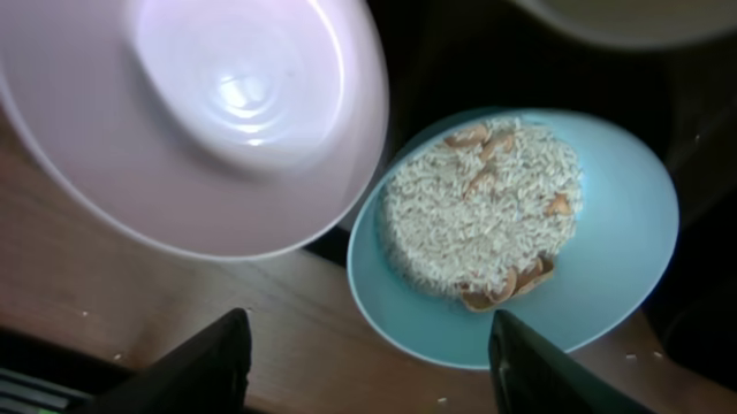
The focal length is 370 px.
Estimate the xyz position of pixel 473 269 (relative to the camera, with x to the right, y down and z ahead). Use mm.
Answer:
(53, 31, 182)

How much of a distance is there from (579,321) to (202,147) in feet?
0.62

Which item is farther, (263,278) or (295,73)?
(263,278)

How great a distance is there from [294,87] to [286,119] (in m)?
0.01

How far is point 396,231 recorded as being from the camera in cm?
17.4

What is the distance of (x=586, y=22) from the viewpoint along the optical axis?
14.3cm

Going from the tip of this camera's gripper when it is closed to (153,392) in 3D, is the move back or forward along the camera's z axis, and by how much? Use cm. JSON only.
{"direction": "back", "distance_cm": 3.8}

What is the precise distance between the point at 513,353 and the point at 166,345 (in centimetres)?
23.6

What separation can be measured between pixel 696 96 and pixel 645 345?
16.0 centimetres

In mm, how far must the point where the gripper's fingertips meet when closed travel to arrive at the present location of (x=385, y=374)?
176

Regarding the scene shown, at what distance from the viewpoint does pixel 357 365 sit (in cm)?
24.7

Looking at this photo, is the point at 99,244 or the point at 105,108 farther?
the point at 99,244

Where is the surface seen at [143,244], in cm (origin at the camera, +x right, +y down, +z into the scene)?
(-12.2, 2.1, 20.3)

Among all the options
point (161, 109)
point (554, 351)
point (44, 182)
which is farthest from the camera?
point (44, 182)

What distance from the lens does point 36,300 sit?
0.738 ft

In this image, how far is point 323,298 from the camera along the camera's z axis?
21.9 centimetres

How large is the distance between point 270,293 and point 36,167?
133mm

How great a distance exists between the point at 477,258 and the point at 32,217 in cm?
23.1

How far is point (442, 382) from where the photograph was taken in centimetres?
25.5

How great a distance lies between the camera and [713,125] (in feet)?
0.53

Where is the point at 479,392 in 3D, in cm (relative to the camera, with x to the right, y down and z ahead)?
(8.0, 13.1, 25.9)

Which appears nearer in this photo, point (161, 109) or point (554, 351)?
point (554, 351)

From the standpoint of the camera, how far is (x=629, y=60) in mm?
149

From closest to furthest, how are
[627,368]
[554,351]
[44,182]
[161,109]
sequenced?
[554,351]
[161,109]
[44,182]
[627,368]

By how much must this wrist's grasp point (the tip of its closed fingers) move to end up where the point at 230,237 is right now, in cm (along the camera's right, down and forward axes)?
(-5.5, -2.2, 5.7)

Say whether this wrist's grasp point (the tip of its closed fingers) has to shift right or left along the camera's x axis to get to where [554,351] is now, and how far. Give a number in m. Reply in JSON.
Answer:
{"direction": "right", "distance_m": 0.037}

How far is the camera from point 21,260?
0.688 ft
